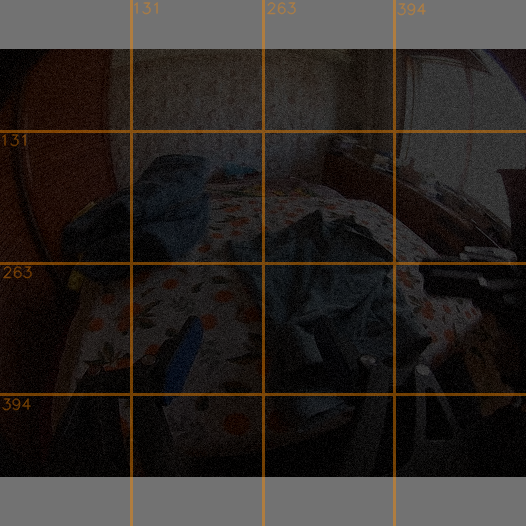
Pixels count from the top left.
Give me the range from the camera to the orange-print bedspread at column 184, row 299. 23.0 centimetres
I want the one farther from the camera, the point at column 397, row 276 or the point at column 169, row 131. the point at column 169, row 131
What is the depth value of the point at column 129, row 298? 22.1 centimetres
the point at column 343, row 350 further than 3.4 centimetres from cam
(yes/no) yes
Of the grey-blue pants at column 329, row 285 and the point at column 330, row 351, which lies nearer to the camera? the point at column 330, row 351
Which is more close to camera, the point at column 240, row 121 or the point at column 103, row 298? the point at column 103, row 298
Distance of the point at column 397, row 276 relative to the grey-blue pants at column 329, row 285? 14.9 centimetres
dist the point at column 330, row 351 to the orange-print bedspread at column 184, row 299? 19.0 centimetres
